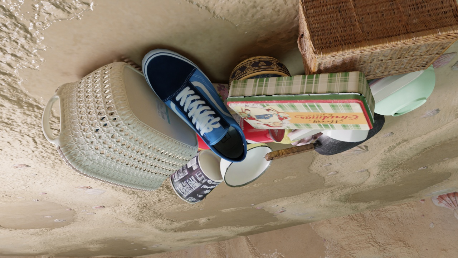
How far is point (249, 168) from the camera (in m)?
0.857
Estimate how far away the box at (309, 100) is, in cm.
50.3
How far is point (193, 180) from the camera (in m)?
0.869
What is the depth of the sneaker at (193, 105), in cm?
54.6
